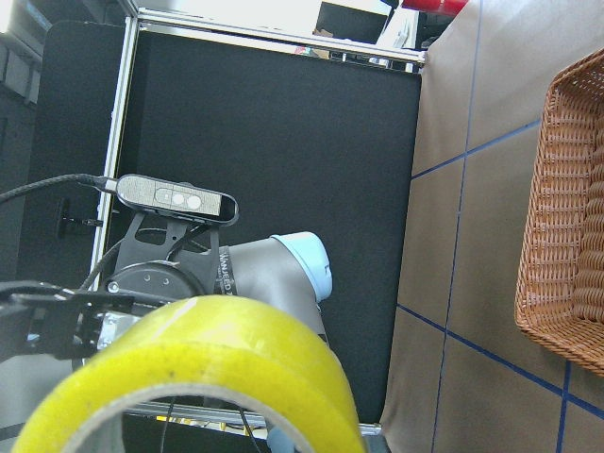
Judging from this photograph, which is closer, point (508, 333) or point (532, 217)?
point (532, 217)

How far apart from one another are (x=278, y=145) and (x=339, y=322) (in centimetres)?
57.7

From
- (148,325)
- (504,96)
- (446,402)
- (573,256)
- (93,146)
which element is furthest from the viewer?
(93,146)

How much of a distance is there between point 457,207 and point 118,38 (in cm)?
110.1

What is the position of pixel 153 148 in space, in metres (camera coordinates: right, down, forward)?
(-0.458, -0.234, 1.335)

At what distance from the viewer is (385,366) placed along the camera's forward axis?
1.337 m

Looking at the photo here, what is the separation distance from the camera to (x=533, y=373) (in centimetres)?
64.0

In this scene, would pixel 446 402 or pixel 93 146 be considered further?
pixel 93 146

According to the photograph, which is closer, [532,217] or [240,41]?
[532,217]

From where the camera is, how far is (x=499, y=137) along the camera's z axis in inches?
32.74

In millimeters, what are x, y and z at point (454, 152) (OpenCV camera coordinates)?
(362, -174, 1046)

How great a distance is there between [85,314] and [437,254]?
0.923m

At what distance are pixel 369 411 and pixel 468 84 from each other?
3.166 feet

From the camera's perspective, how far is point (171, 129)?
1.340 metres

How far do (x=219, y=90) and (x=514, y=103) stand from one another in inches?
34.50

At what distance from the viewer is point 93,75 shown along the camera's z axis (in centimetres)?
131.0

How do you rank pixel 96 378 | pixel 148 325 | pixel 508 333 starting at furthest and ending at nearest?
pixel 508 333
pixel 148 325
pixel 96 378

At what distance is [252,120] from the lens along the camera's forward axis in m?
1.356

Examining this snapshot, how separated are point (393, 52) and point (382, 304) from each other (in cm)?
78.1

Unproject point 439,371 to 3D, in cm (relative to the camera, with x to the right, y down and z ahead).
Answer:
(30.3, 32.6, 97.3)

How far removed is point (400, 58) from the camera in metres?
1.355

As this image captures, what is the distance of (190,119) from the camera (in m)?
1.345

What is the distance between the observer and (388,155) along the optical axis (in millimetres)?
1371
